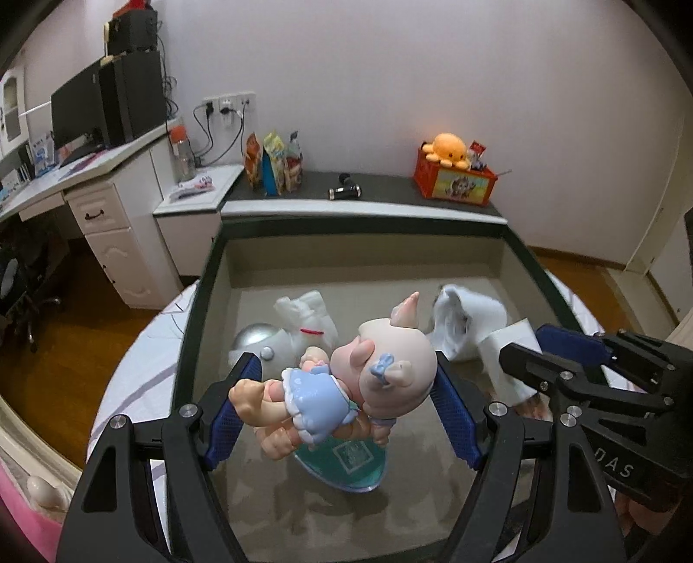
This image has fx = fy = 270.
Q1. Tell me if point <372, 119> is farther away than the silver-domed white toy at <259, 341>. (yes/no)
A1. Yes

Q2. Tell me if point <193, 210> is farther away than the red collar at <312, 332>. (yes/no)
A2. Yes

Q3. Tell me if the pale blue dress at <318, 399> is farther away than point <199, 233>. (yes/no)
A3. No

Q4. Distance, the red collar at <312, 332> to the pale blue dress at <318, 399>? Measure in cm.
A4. Roughly 6.6 centimeters.

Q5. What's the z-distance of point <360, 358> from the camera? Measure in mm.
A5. Point <360, 358> sits about 90 millimeters away.

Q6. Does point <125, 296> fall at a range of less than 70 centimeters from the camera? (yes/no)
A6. No

